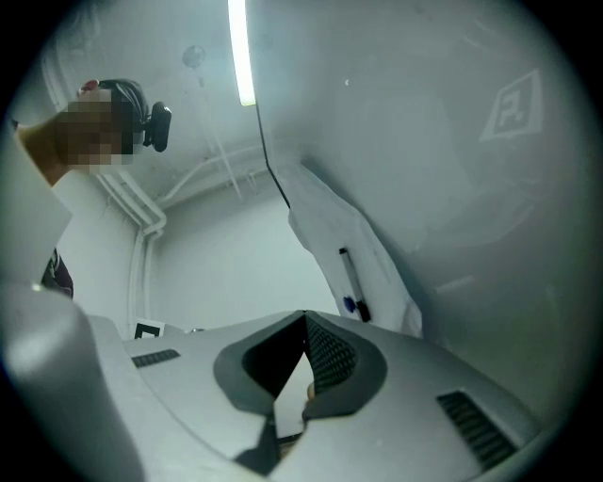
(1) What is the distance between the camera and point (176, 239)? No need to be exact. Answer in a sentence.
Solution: The depth of point (176, 239) is 165 centimeters.
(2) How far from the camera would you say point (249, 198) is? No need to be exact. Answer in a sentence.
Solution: From the lens, point (249, 198) is about 210 centimeters away.
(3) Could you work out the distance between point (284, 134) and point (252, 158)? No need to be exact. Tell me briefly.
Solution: Straight-line distance, point (284, 134) to point (252, 158): 227 centimeters.
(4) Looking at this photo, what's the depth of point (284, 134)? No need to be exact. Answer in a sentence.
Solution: In this image, the depth of point (284, 134) is roughly 22 centimeters.
